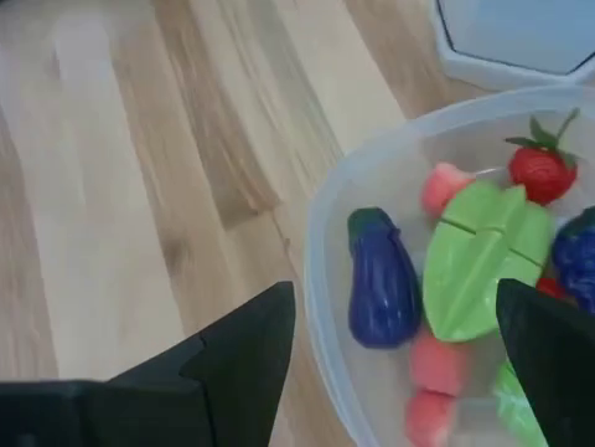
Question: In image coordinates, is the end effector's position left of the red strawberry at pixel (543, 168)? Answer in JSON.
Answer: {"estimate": true}

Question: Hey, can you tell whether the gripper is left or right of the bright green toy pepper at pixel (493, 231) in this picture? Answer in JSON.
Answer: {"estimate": "left"}

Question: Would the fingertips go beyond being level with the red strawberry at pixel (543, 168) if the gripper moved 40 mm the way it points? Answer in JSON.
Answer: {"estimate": false}

